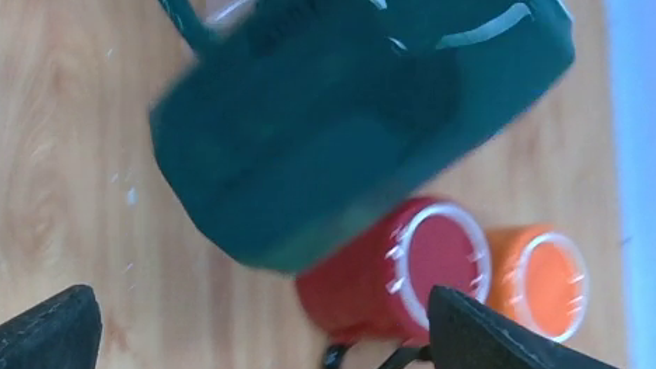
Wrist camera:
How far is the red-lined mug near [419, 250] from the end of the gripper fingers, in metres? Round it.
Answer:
Distance is 0.19 metres.
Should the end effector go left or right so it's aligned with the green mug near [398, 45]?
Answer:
That's right.
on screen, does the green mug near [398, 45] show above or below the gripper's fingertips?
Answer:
In the image, the green mug near [398, 45] is above the gripper's fingertips.
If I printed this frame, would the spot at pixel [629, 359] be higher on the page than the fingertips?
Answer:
No.
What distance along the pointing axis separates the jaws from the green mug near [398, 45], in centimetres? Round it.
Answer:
5 centimetres forward.
